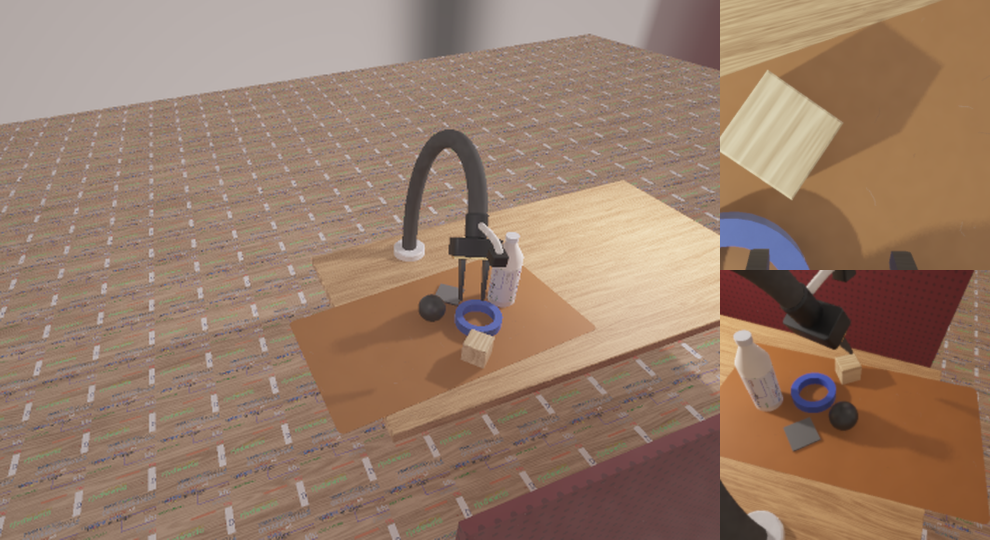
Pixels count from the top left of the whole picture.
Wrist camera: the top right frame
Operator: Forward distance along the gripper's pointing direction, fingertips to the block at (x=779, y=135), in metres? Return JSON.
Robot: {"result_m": 0.087}
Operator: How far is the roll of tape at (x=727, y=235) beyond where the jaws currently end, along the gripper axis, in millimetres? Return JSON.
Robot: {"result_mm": 75}
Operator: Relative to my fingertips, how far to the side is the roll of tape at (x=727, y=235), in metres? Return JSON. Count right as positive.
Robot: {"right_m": -0.056}
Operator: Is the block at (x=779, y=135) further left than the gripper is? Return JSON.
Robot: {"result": true}
